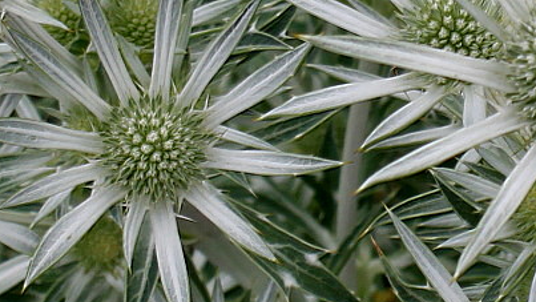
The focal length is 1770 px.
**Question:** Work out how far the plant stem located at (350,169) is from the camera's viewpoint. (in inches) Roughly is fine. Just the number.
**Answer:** 10

